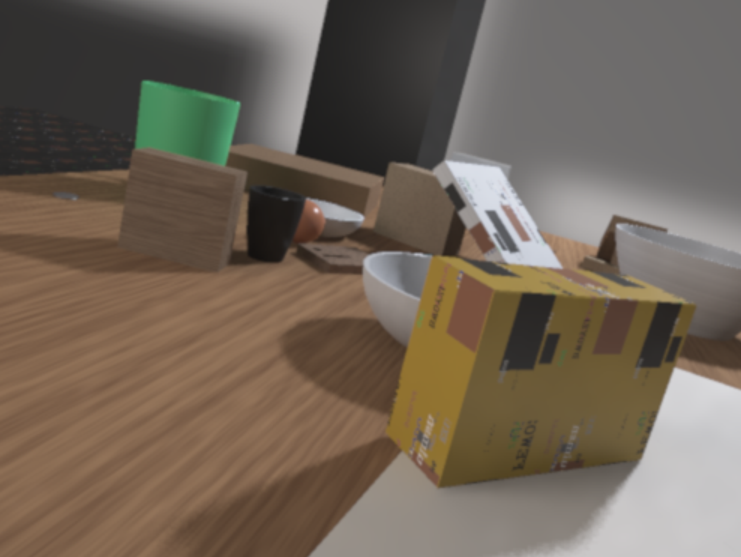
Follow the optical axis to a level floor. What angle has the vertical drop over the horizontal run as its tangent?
15°.

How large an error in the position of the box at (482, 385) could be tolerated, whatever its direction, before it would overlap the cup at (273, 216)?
254mm.

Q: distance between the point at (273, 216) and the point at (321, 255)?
66mm.

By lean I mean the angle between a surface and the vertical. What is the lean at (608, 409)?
0°.

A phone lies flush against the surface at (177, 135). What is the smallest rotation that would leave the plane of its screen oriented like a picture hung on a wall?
3°.

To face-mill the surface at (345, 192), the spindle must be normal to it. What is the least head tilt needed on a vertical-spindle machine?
90°.

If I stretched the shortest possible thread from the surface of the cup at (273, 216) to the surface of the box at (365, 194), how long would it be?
263mm.

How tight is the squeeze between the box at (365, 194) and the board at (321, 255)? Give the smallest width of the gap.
198mm.

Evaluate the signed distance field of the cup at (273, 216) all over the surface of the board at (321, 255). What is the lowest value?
24mm.

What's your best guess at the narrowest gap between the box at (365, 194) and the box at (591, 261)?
295mm.

